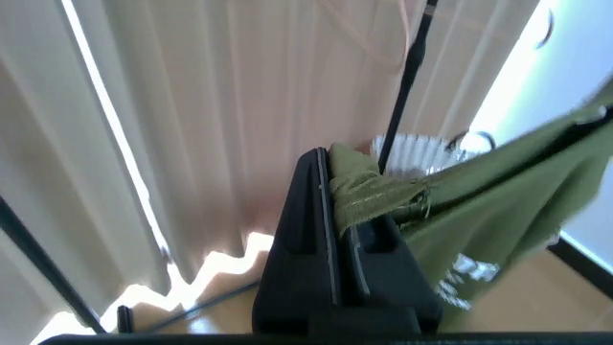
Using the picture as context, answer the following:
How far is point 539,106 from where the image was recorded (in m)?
1.169

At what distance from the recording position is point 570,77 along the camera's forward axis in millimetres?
1062

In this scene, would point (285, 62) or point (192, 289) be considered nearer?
point (285, 62)

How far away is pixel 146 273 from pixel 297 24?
77.3 centimetres

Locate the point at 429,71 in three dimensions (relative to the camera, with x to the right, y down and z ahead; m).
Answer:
(0.371, -0.291, 0.906)

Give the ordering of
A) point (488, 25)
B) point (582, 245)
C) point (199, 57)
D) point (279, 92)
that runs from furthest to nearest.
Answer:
point (582, 245), point (488, 25), point (279, 92), point (199, 57)

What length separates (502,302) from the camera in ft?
3.520

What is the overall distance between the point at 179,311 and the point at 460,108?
3.801 feet

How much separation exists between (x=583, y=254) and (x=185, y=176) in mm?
1469

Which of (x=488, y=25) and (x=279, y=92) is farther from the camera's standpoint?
(x=488, y=25)

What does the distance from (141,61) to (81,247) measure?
49.6cm

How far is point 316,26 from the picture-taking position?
644 millimetres

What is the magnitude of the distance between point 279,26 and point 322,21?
0.101 meters

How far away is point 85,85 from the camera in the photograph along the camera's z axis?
0.491m

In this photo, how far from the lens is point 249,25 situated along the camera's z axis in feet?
1.876

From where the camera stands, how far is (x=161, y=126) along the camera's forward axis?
62.0cm

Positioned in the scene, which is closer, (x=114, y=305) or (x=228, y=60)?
(x=228, y=60)

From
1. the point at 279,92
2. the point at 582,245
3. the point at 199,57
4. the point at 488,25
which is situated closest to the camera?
the point at 199,57

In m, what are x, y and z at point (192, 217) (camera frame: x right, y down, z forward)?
(-0.298, 0.125, 0.834)

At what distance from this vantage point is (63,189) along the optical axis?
0.628 m

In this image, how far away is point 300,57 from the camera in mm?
672

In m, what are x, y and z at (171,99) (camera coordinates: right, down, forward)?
(-0.253, -0.138, 0.598)

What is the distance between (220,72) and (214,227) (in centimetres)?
47.4
